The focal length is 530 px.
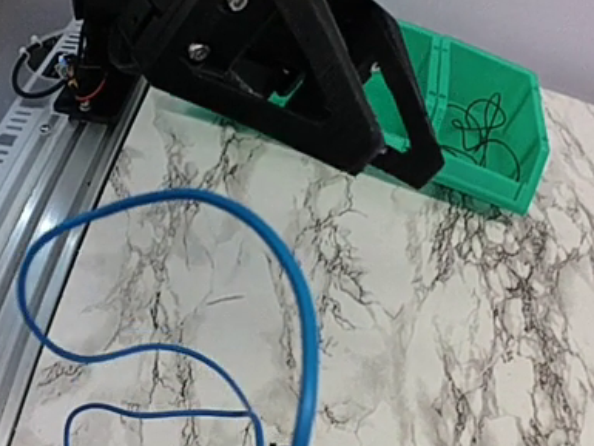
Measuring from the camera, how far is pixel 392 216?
48.2 cm

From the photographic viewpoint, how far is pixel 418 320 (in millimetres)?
421

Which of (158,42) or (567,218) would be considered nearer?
(158,42)

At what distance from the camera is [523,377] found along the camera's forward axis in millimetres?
404

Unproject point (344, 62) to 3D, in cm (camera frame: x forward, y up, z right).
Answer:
(14.8, 4.6, 1.4)

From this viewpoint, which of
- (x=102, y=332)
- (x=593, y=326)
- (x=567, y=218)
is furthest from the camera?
(x=567, y=218)

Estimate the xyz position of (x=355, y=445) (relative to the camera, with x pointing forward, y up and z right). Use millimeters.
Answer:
(347, -154, 42)

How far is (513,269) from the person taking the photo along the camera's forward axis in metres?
0.474

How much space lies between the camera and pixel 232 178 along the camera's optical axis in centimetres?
47.1

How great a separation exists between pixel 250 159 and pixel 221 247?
0.104m

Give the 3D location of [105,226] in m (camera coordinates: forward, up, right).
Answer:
(0.413, -0.003, -0.155)

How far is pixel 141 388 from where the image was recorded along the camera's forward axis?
341 mm

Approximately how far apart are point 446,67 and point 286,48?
35.0 centimetres

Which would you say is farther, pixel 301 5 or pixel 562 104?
pixel 562 104

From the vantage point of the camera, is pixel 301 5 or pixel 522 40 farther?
pixel 522 40

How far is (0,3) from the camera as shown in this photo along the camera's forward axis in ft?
1.900

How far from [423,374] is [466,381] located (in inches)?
1.48

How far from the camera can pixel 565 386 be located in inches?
15.99

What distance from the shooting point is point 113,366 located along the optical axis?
34.5cm

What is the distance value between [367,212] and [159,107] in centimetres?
22.9

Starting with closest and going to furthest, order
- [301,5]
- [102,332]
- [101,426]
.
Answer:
[301,5] < [101,426] < [102,332]

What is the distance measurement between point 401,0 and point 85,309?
580mm

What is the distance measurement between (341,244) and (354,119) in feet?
1.010
